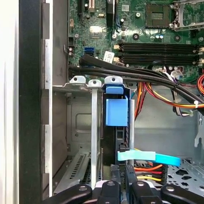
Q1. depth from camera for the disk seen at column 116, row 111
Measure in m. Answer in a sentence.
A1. The distance from the camera to the disk seen at column 116, row 111 is 0.164 m.

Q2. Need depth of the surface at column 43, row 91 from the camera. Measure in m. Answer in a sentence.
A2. The image puts the surface at column 43, row 91 at a depth of 0.153 m.

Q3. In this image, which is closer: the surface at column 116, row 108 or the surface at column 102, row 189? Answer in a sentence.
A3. The surface at column 116, row 108 and the surface at column 102, row 189 differ in depth, and the closer of them is the surface at column 102, row 189.

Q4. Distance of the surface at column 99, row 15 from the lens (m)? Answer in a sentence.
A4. In camera coordinates, the surface at column 99, row 15 has a depth of 0.300 m.

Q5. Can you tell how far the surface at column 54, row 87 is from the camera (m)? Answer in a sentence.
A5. From the viewpoint of this photo, the surface at column 54, row 87 is 0.172 m away.

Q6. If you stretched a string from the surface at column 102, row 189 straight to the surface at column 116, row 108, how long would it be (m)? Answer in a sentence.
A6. The Euclidean distance from the surface at column 102, row 189 to the surface at column 116, row 108 measures 0.077 m.

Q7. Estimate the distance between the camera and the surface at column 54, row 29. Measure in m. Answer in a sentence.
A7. The estimated depth of the surface at column 54, row 29 from the camera is 0.235 m.

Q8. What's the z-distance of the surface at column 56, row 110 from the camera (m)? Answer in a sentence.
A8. The camera sees the surface at column 56, row 110 at a depth of 0.256 m.

